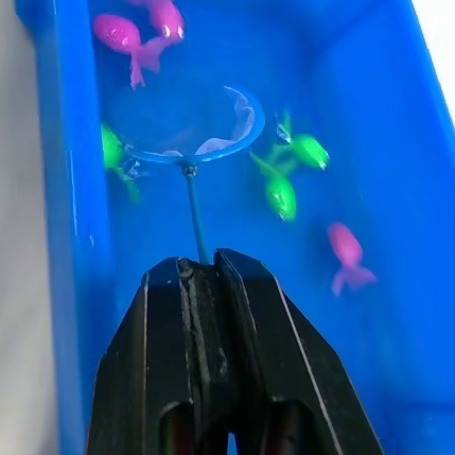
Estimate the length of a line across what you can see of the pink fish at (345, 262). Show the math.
Actual size ≈ 3.6 cm
Opposite edges: (332, 225), (355, 288)
Apparent size = √((355 - 332)² + (288 - 225)²) = 67 px
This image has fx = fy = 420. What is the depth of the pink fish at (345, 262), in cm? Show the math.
Depth = focal length · actual size / apparent size = 420 · 3.6 / 67 = 22.6 cm
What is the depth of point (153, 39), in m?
0.195
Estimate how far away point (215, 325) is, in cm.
7.0
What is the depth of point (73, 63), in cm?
12.7
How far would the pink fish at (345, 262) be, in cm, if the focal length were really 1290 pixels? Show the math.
Depth = focal length · actual size / apparent size = 1290 · 3.6 / 67 = 69.3 cm
